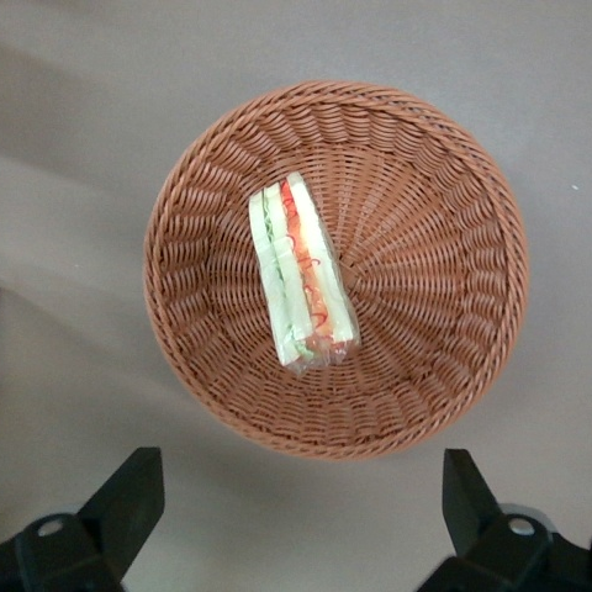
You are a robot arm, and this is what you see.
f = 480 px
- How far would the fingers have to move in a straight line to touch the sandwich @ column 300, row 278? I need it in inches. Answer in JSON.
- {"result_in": 6.6}
